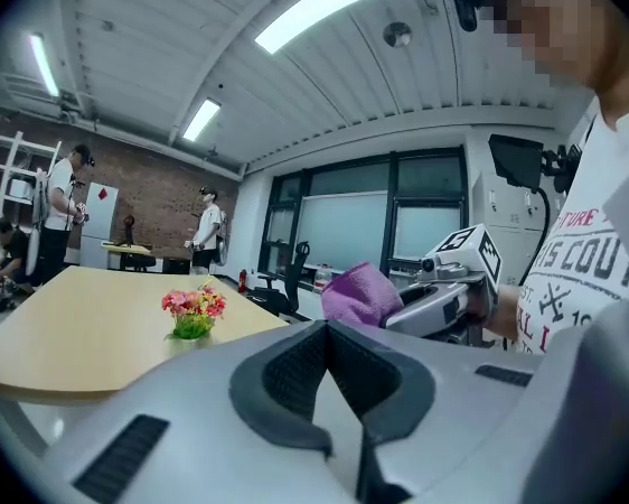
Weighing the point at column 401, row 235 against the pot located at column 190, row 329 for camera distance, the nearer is the pot located at column 190, row 329.
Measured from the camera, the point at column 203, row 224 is 2.31 metres away.
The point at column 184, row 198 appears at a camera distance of 3.32 metres.
